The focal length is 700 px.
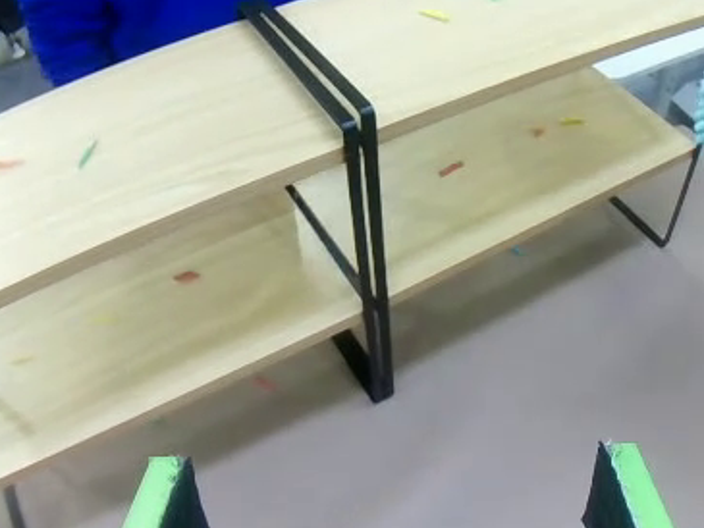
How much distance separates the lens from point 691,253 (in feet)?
2.643

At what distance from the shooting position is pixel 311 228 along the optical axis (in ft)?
2.149

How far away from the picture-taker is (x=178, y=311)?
604 mm

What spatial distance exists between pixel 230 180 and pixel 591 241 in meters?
0.541

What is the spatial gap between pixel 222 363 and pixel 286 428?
6.43 inches

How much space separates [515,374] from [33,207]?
1.651 ft

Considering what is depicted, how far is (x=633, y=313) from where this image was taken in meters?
0.757

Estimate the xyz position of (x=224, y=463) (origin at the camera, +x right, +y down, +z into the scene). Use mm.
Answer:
(-129, 199, 677)

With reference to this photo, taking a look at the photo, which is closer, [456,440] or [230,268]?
[230,268]

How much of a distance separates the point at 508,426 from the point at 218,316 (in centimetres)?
30.9

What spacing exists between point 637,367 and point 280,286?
15.60 inches

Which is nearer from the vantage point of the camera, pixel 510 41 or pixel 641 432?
pixel 510 41

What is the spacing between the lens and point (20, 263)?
40.4 centimetres

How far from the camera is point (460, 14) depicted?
1.797 ft

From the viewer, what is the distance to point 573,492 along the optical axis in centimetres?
63.0

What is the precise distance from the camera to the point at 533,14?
54.5 centimetres

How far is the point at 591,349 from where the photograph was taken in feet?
2.396

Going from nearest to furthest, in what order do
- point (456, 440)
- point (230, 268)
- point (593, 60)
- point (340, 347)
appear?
point (593, 60) → point (230, 268) → point (456, 440) → point (340, 347)

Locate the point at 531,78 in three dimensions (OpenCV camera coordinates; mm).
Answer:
(131, -138, 493)

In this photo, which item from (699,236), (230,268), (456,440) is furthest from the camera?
(699,236)

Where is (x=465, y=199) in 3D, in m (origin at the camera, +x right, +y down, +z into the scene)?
(0.109, -0.062, 0.663)

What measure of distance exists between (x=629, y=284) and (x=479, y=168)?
25.2cm
